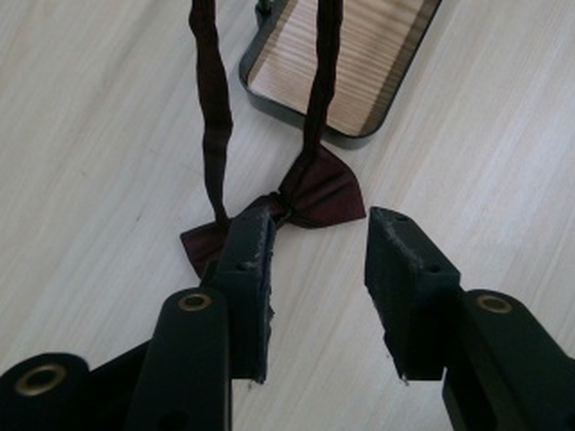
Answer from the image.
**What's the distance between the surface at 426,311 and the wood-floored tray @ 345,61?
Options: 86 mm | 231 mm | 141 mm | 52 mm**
231 mm

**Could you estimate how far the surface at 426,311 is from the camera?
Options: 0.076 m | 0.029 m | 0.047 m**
0.076 m

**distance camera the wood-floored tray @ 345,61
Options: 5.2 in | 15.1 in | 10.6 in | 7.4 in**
10.6 in

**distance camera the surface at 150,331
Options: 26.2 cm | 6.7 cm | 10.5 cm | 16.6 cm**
26.2 cm

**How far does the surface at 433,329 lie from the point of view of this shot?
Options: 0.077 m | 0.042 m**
0.077 m

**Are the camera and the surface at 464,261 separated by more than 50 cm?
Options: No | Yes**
No

